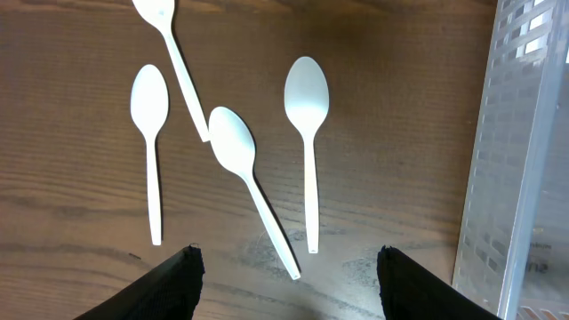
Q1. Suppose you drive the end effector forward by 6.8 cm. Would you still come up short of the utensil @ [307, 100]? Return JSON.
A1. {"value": true}

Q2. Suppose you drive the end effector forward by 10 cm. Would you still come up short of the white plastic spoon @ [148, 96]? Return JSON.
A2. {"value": true}

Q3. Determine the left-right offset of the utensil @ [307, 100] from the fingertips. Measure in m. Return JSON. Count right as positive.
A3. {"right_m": 0.018}

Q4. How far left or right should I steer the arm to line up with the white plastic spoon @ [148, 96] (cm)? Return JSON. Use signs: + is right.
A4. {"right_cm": -12.6}

